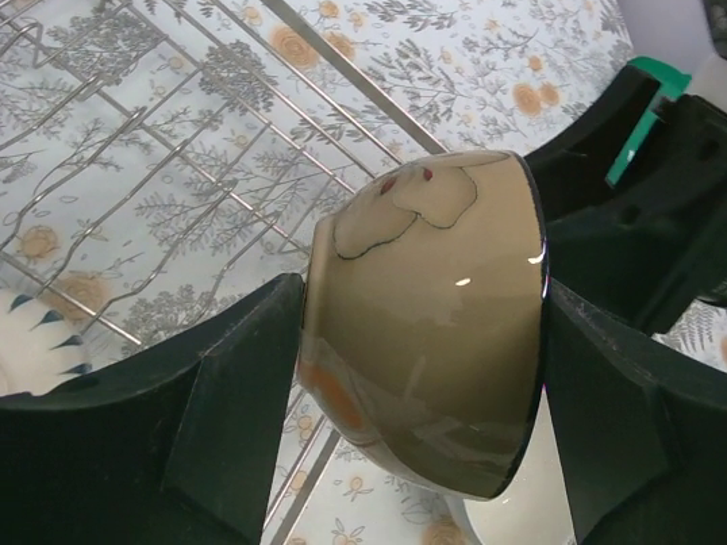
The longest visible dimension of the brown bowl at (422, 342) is 92 mm.
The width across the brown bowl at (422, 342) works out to 63 mm.
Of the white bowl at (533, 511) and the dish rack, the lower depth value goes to the dish rack.
